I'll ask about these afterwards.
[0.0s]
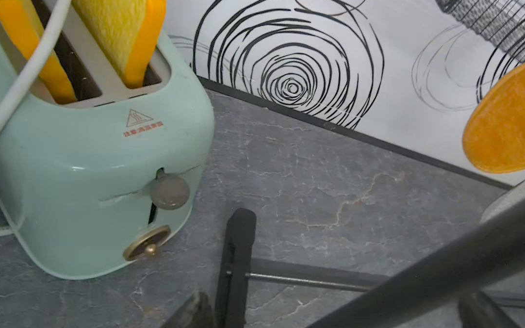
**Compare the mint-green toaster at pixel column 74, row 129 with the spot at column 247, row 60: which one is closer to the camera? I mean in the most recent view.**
The mint-green toaster at pixel column 74, row 129 is closest.

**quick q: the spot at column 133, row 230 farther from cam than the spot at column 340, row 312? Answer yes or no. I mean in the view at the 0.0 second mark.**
Yes.

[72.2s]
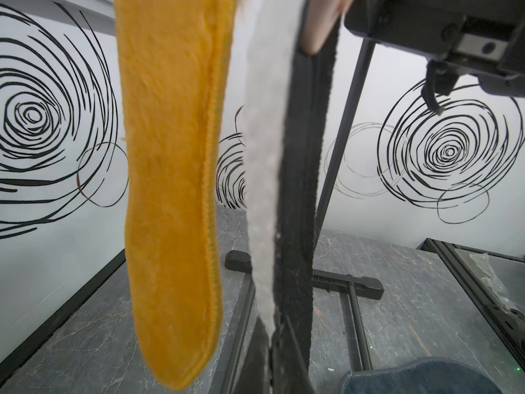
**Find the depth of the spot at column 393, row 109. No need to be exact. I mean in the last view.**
The spot at column 393, row 109 sits about 50 cm away.

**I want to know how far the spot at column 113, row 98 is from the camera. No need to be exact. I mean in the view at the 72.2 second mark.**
It's 43 cm away.

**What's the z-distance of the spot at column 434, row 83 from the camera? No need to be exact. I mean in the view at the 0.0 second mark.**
53 cm from the camera.

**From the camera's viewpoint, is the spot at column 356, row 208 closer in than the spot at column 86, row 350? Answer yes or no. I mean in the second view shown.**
No.

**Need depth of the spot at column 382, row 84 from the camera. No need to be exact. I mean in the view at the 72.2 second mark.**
About 49 cm.

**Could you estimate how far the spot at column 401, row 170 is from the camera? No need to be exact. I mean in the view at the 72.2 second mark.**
Roughly 55 cm.

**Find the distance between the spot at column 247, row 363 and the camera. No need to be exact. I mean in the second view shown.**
I'd say 7 cm.

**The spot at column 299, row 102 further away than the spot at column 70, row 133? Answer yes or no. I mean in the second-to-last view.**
Yes.

